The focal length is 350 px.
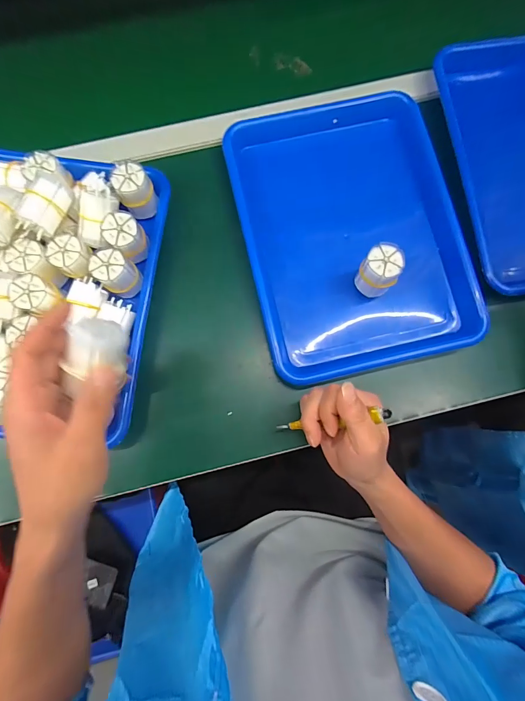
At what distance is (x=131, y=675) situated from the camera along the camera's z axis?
0.903ft

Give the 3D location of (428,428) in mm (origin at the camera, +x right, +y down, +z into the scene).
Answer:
(394, 185, 829)

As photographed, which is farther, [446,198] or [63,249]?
[446,198]

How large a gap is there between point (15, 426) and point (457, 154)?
521 mm

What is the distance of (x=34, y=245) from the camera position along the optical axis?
1.227 ft

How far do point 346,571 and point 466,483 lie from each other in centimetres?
43.5

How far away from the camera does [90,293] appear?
1.286ft

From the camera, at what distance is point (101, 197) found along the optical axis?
38.0cm

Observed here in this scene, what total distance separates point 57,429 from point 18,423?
0.072 feet

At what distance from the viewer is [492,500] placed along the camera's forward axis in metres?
0.637

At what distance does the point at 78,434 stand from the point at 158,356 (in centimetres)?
21.6

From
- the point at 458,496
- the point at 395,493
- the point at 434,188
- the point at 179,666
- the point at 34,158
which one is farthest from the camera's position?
the point at 458,496

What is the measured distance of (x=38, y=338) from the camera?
24.5 centimetres

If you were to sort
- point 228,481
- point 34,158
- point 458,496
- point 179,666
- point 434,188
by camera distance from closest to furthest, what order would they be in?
1. point 179,666
2. point 34,158
3. point 434,188
4. point 228,481
5. point 458,496

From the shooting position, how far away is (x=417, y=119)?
0.435 m

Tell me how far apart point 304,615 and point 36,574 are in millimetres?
219

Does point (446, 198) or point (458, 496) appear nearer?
point (446, 198)

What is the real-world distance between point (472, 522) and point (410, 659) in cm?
58.5

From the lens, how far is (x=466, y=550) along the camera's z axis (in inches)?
14.35

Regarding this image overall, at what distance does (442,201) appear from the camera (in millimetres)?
419

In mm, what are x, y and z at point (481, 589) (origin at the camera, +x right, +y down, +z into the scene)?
(222, 241, 353)

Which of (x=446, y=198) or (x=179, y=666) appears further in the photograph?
(x=446, y=198)

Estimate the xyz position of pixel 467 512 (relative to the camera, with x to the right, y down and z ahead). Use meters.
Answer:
(0.419, 0.330, 0.711)
